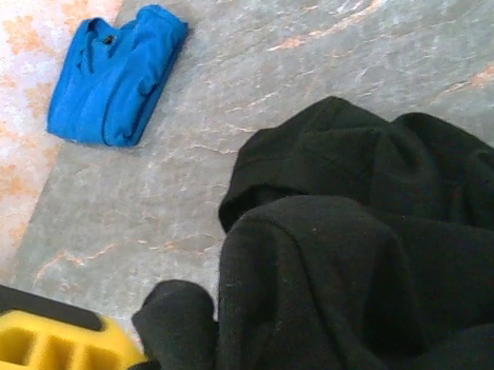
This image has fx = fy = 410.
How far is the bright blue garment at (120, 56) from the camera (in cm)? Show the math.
Actual span ~ 17.7 cm
Opposite edges: (83, 141), (142, 9)
Apparent span = sqrt((142 - 83)**2 + (141 - 9)**2) = 145 px
Depth = focal length * actual span / apparent span = 410 * 17.7 / 145 = 50.0 cm
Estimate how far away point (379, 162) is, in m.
0.20
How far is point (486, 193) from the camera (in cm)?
17.2
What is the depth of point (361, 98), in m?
0.29
